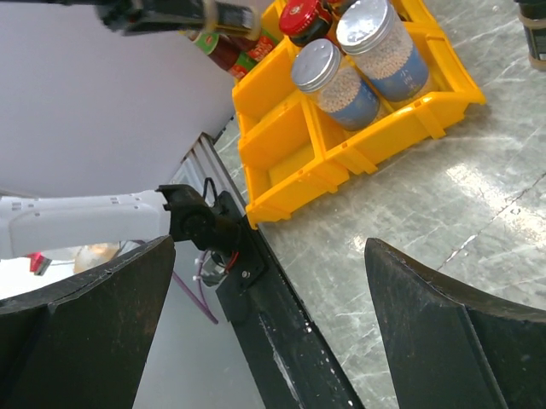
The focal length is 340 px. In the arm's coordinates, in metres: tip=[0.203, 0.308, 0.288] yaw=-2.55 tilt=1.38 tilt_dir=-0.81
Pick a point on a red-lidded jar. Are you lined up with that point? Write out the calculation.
Red-lidded jar: at (305, 20)
Spot straight below the gripper: (457, 307)
Offset right in the image ~ -0.065 m
Offset up in the image ~ 0.336 m
Image right, in the arm's axes = (cos(yaw), sin(yaw)) = (cos(-2.55), sin(-2.55)) = (-0.830, -0.558)
Image up, in the arm's axes = (-sin(yaw), cos(yaw)) = (0.558, -0.830)
Move = offset right * image right + offset up * image up = -0.065 * (-0.830, -0.558) + 0.336 * (0.558, -0.830) = (0.241, -0.243) m
Target = tip + move = (0.203, 0.308) + (0.241, -0.243) = (0.444, 0.065) m
Distance to move = sqrt(0.241**2 + (-0.243)**2) = 0.342 m
Lined up (within 0.02 m)? 0.342 >= 0.02, so no
